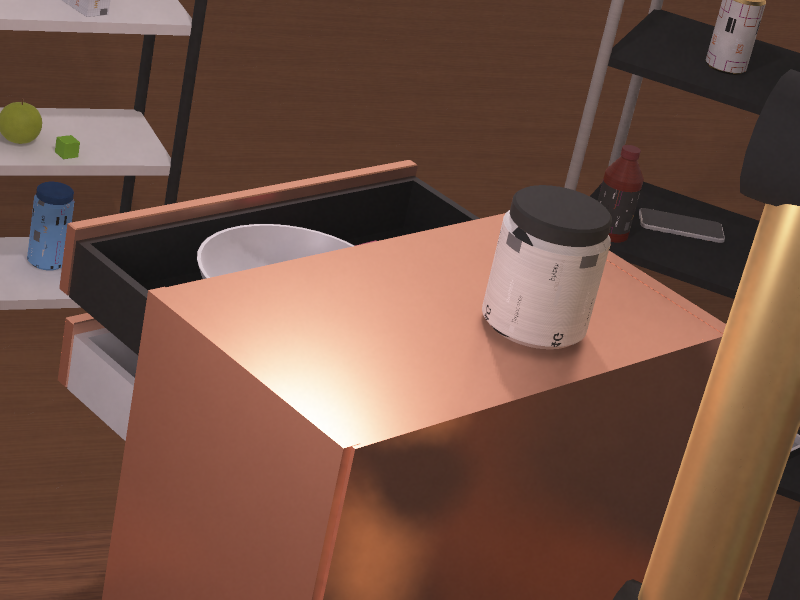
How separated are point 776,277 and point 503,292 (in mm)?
267

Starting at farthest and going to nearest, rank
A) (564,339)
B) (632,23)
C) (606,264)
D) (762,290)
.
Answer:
(632,23) > (606,264) > (564,339) > (762,290)

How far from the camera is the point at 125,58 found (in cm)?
435.2

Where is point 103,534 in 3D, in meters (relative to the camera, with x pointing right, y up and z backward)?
(-0.267, -0.211, -1.788)

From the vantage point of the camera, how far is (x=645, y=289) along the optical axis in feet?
5.450

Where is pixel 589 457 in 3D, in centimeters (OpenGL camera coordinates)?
(14.9, -12.4, -156.4)

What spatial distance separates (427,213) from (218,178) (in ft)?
6.947

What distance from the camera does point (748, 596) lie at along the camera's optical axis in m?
1.898

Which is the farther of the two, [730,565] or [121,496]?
[121,496]

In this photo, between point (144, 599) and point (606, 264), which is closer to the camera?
point (144, 599)

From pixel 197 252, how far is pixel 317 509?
37.5 cm

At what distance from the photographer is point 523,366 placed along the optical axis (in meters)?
1.504

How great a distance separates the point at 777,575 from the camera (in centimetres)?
216.2

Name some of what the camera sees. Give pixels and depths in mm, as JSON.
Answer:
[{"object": "jar", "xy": [547, 267], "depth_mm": 1495}]

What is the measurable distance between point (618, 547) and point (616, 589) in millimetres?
51

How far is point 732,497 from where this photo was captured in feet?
4.518

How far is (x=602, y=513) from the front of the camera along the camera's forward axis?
161.9 centimetres

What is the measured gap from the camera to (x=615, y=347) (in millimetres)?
1560
